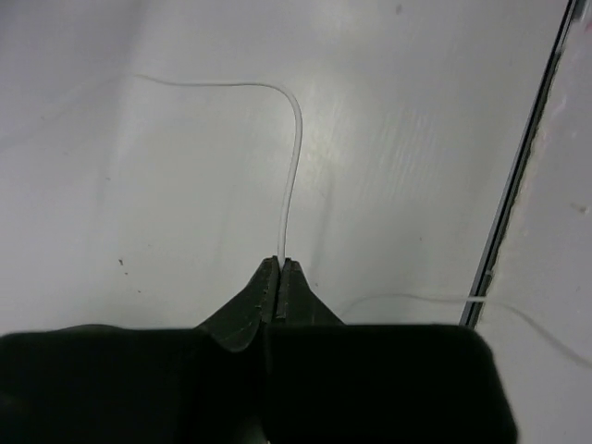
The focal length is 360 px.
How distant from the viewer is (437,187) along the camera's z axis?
0.27 m

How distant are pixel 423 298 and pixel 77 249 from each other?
0.934 feet

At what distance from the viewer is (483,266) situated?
268 millimetres

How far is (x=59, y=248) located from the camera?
304mm

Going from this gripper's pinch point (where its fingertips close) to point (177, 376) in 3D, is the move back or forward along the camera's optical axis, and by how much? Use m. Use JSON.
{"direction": "back", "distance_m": 0.115}

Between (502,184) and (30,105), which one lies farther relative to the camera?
(30,105)

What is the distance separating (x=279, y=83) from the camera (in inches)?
10.99

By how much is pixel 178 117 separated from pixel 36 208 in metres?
0.15

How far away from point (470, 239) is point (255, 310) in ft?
0.74

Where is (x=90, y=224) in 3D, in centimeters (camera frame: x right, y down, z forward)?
(-17.5, 0.2, 30.0)

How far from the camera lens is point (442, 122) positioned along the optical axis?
268 millimetres

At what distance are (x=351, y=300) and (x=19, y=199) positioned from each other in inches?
11.45

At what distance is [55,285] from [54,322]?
3.2 centimetres

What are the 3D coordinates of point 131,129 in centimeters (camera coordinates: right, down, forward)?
(-13.7, -7.5, 29.3)

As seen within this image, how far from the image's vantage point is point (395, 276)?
0.905 feet

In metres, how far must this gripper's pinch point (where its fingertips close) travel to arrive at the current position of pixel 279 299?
0.05

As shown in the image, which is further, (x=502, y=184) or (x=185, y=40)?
(x=185, y=40)

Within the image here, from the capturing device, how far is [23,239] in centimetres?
30.7

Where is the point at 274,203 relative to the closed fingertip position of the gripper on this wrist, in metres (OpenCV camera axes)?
(-0.013, -0.034, 0.134)

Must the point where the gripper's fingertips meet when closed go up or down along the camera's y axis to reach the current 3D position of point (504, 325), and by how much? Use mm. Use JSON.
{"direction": "down", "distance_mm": 57}

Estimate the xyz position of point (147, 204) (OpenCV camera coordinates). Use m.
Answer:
(-0.124, -0.014, 0.294)

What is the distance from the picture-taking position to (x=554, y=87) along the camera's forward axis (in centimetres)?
25.7

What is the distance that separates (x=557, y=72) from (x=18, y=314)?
470 mm

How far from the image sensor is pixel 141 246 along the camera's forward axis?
0.30 meters
